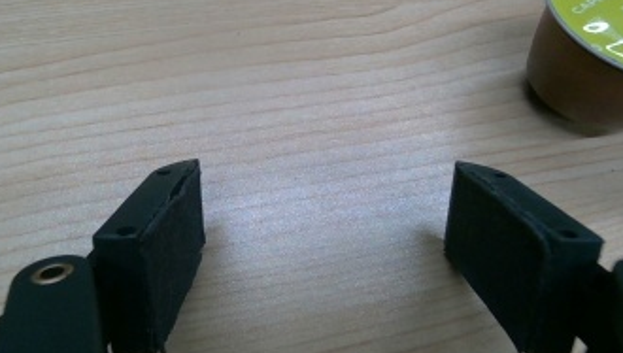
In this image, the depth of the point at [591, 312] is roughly 2.6 inches.
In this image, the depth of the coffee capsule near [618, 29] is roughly 3.9 inches.
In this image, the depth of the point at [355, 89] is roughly 5.3 inches.
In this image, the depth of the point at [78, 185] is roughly 4.4 inches.
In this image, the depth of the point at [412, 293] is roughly 4.1 inches.
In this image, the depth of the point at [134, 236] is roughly 2.5 inches.
